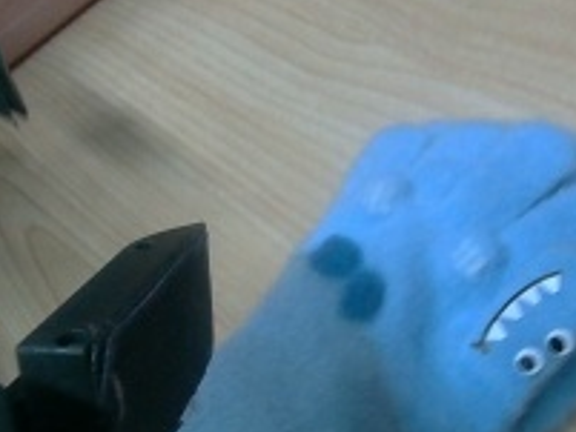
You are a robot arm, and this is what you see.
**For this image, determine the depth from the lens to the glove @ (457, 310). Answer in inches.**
About 5.7 inches.

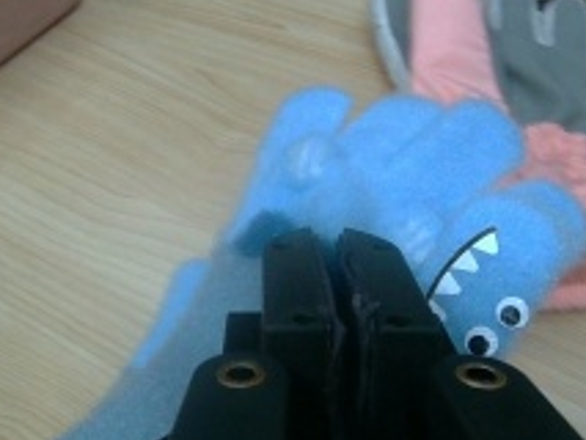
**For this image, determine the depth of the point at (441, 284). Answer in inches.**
About 4.1 inches.

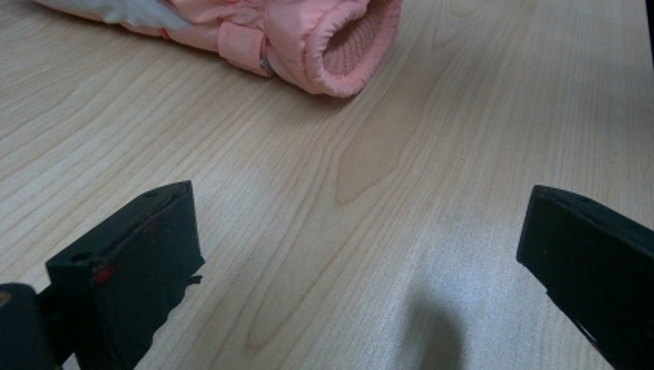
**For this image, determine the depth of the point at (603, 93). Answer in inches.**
About 7.5 inches.

